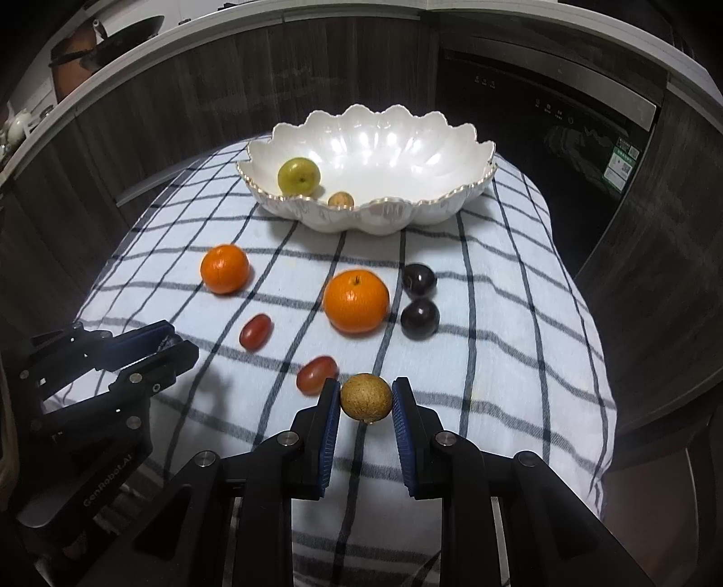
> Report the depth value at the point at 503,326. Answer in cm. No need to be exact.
Around 19 cm.
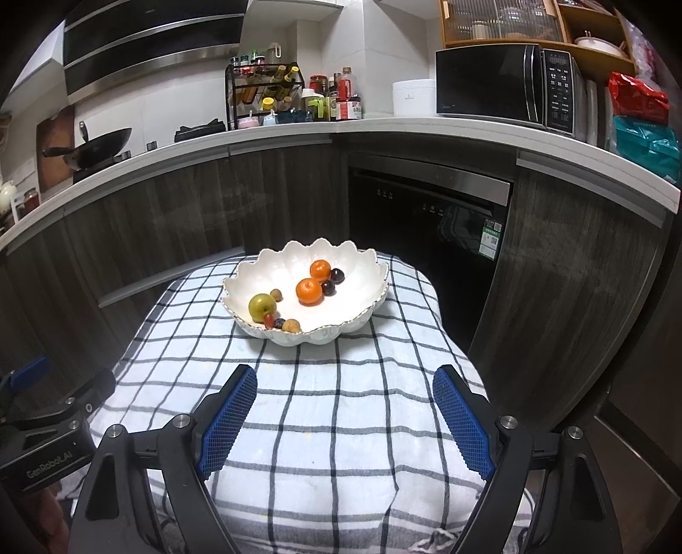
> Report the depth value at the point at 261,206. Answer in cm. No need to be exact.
Around 80 cm.
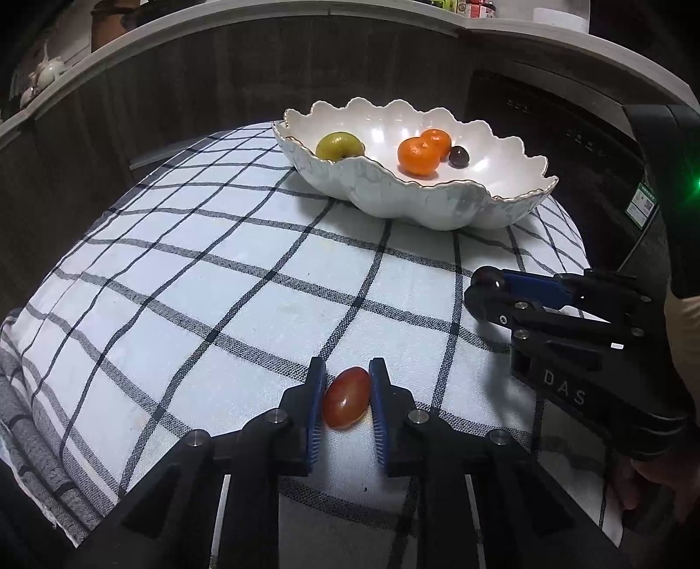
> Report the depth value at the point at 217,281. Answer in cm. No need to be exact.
Around 16 cm.
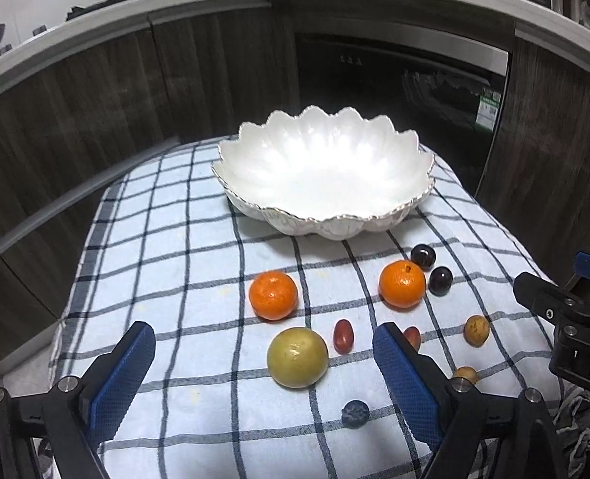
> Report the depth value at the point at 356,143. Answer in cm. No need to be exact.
Around 44 cm.
